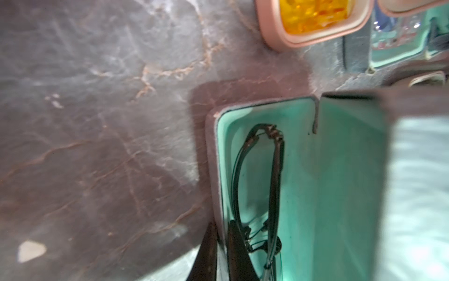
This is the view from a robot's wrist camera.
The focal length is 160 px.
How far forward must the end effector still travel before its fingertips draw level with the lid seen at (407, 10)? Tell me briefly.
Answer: Around 3.9 centimeters forward.
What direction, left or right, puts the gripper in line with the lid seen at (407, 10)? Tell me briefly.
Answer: Right, that's it.
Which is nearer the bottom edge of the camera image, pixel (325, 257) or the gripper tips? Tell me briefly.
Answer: Pixel (325, 257) is nearer the bottom of the camera image than the gripper tips.
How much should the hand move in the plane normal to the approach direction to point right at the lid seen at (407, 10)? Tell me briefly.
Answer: Shift 9.6 centimeters right and 10.7 centimeters up.
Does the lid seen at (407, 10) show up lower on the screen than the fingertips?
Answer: No.
